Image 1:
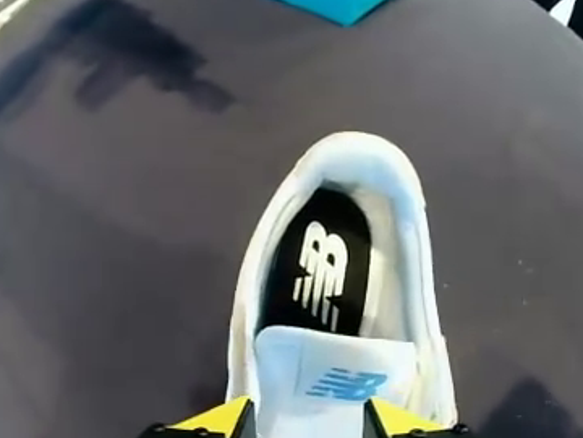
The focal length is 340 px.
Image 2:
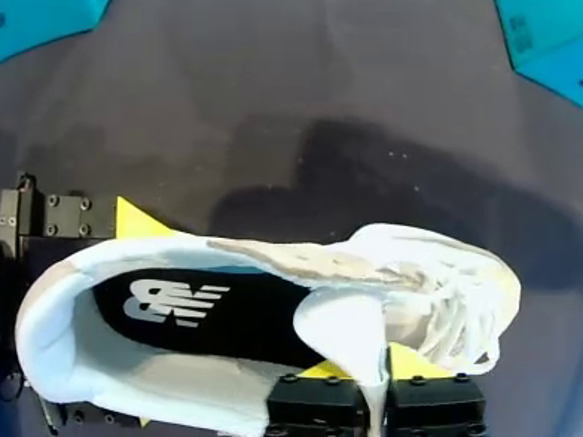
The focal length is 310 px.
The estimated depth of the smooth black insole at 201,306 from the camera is 6.3 in.
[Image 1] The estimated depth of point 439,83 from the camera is 11.1 in.
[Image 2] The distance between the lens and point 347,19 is 8.7 in.
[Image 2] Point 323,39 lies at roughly 8.5 in from the camera.
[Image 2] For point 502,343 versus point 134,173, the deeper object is point 502,343.
